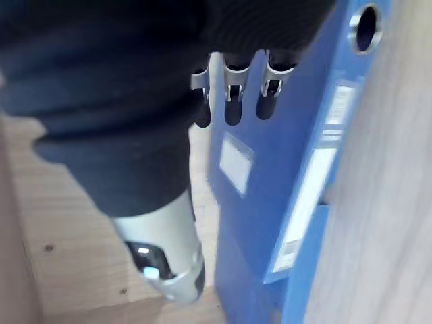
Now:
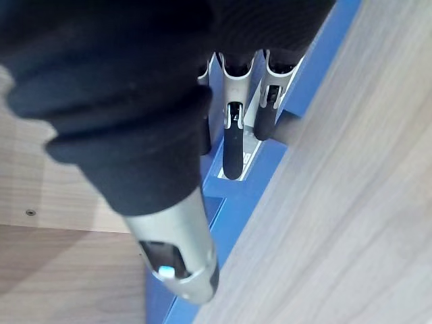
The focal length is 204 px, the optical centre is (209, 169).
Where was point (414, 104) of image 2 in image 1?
[412, 178]
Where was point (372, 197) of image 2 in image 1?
[403, 248]
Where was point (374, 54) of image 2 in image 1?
[370, 136]
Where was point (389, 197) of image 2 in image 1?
[415, 248]
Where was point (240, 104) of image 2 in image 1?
moved
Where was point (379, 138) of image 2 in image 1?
[394, 203]
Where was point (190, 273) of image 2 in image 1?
on the gripper
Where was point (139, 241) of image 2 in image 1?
on the gripper
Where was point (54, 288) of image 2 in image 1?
out of view
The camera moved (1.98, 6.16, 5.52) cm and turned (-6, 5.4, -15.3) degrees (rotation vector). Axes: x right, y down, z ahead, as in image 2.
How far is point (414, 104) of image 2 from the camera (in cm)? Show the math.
Match in image 1: (412, 178)
Lens distortion: small
Corrected for the turn = (412, 178) rotated by (6, -5.4, 15.3) degrees = (369, 203)
Parallax in y = 203 − 104 = 99 px
Pixels from centre = 203 − 169 = 34 px
Depth = (focal length × move down − pixels from centre × move ahead) / parallax = (204 × 6.16 − 34 × 5.52) / 99 = (1256.64 − 187.68) / 99 = 1068.96 / 99 = 10.8 cm
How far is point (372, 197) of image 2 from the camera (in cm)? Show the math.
Match in image 1: (403, 248)
Lens distortion: small
Corrected for the turn = (403, 248) rotated by (6, -5.4, 15.3) degrees = (341, 260)
Parallax in y = 260 − 197 = 63 px
Pixels from centre = 260 − 169 = 91 px
Depth = (focal length × move down − pixels from centre × move ahead) / parallax = (204 × 6.16 − 91 × 5.52) / 63 = (1256.64 − 502.32) / 63 = 754.32 / 63 = 12.0 cm
